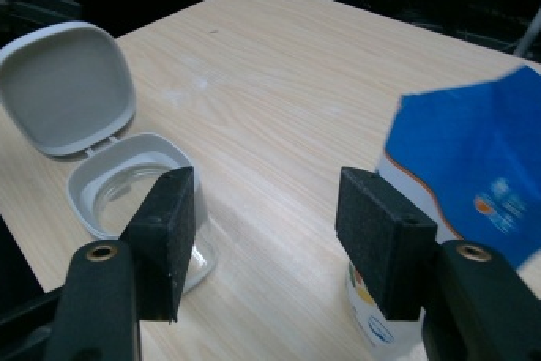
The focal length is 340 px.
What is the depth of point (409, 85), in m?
0.427
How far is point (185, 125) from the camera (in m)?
0.400
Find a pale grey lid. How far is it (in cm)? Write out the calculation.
Pixel: (60, 76)
Opposite edges: (37, 30), (94, 144)
Apparent span = sqrt((94 - 37)**2 + (144 - 30)**2) = 127 px
Actual span ~ 7.7 cm
Depth = focal length * actual span / apparent span = 340 * 7.7 / 127 = 20.6 cm
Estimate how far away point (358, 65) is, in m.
0.464
